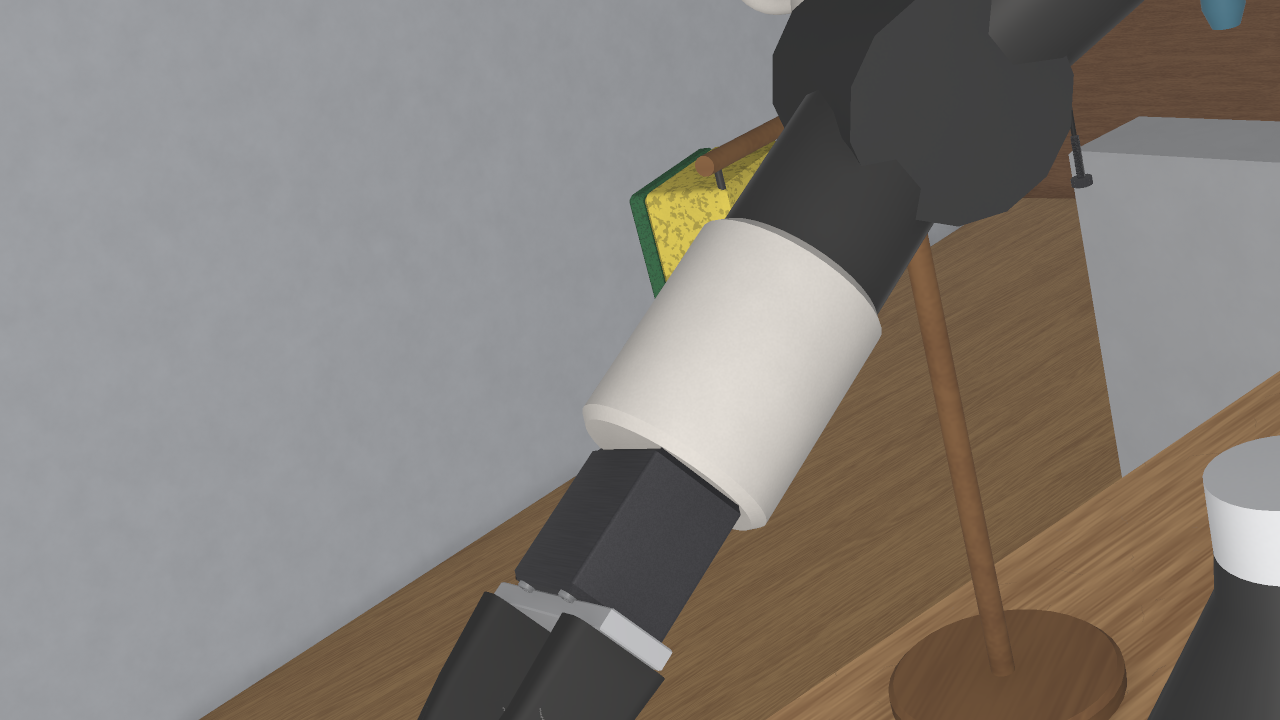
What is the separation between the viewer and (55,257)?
103.25 inches

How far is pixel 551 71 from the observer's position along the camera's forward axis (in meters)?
3.29

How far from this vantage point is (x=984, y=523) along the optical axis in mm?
754

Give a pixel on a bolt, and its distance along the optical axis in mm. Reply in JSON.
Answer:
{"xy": [1081, 177], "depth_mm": 734}

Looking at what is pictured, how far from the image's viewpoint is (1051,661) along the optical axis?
0.78 metres

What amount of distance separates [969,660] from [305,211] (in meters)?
2.30

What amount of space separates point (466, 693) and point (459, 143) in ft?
9.09

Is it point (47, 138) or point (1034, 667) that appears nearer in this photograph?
point (1034, 667)

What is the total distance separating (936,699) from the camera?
2.550ft

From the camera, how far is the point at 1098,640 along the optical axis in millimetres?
788

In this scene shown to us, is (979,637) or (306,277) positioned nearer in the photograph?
(979,637)

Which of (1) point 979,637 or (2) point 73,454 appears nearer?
(1) point 979,637

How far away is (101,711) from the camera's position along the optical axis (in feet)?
9.01

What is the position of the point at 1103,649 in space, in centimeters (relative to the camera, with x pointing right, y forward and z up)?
(22.3, 78.0, -13.9)

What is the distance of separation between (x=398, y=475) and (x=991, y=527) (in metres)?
1.12

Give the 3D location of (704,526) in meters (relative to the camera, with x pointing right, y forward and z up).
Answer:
(0.017, 0.422, -0.043)

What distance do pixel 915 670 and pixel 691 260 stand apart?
0.42 m

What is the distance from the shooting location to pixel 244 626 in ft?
9.59
